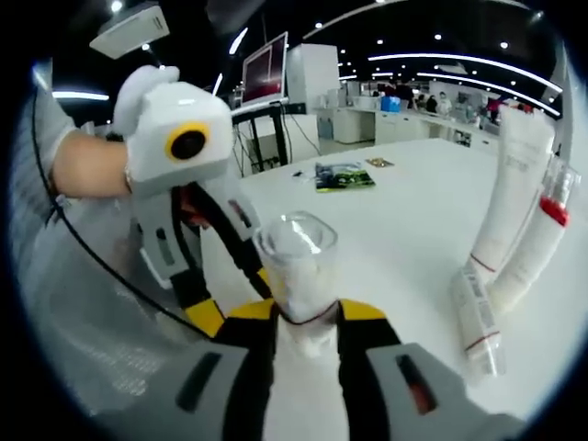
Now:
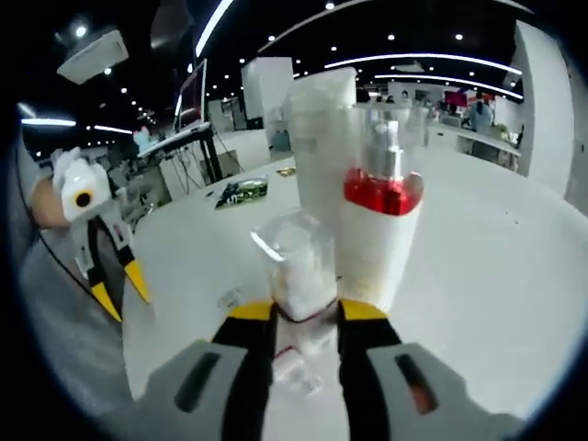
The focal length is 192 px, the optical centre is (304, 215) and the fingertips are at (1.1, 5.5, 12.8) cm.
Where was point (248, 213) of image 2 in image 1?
[360, 200]
